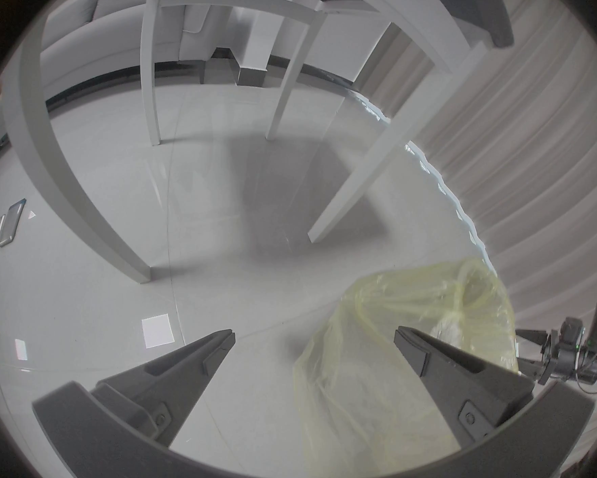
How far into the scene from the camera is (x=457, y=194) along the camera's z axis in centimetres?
93.2

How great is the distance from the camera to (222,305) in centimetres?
26.1

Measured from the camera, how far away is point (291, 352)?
0.26m

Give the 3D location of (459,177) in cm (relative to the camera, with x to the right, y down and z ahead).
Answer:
(108.6, -43.6, 87.5)

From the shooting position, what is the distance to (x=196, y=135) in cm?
42.8

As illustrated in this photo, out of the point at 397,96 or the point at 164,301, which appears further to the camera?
the point at 397,96

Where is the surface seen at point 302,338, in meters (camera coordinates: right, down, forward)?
(0.006, 0.171, 0.276)

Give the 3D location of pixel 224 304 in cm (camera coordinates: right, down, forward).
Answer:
(-12.1, 10.5, 26.3)

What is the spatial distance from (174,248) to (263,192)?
0.23m

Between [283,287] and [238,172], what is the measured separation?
0.29 m

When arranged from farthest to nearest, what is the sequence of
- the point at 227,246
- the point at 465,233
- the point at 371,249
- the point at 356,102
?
the point at 356,102 → the point at 465,233 → the point at 371,249 → the point at 227,246

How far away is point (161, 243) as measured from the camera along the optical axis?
0.889 feet

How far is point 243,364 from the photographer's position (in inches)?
8.91

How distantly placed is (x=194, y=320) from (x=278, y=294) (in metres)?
0.15

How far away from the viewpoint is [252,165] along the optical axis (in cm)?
43.5

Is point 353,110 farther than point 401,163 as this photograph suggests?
Yes

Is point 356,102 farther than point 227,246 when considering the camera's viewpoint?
Yes

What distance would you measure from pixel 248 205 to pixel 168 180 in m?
0.20

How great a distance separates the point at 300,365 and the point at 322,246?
239mm

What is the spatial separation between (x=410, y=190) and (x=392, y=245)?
41.9 cm

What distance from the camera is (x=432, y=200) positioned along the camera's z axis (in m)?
0.78

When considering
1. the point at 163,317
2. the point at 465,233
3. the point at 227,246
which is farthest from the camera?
the point at 465,233

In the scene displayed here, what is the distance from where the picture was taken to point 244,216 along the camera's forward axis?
0.35 meters
